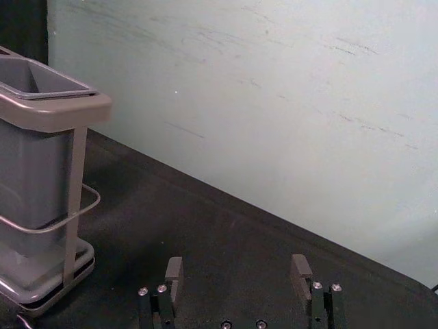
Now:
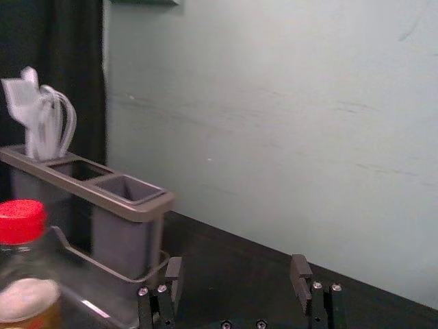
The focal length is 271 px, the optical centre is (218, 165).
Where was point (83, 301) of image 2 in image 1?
out of view
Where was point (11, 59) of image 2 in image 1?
out of view
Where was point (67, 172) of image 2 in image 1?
out of view
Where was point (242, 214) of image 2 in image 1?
[207, 159]
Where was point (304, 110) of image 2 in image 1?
[295, 44]
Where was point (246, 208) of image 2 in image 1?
[212, 153]
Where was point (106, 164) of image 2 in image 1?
hidden
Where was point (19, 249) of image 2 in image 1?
out of view
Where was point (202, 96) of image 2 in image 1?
[174, 10]
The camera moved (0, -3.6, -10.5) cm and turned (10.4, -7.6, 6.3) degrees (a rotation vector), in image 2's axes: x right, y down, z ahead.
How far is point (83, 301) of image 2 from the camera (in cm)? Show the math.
Same point in image 1: out of view, so can't triangulate
Depth by eye: about 32.9 cm
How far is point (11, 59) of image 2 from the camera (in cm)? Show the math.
Same point in image 1: out of view, so can't triangulate
Depth by eye: about 75.3 cm
